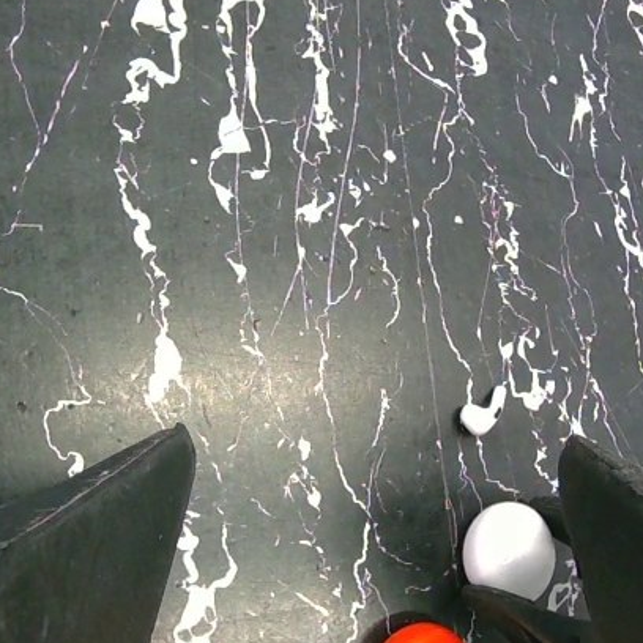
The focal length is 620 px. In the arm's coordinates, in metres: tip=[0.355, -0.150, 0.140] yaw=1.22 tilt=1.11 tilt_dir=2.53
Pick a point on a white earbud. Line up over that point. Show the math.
White earbud: at (479, 419)
Going straight down, the gripper lands at: (234, 455)
Gap right in the image ~ 0.116 m
Gap up in the image ~ 0.019 m
Image right, in the arm's axes = (cos(yaw), sin(yaw)) = (cos(1.22), sin(1.22)) = (0.344, 0.939)
Image up, in the arm's axes = (-sin(yaw), cos(yaw)) = (-0.939, 0.344)
Move = gap right * image right + gap up * image up = 0.116 * (0.344, 0.939) + 0.019 * (-0.939, 0.344) = (0.022, 0.115) m
New position = tip + move = (0.355, -0.150) + (0.022, 0.115) = (0.377, -0.035) m
Length of the move = sqrt(0.022**2 + 0.115**2) = 0.117 m
Lined up already (within 0.02 m)? 0.117 >= 0.02, so no
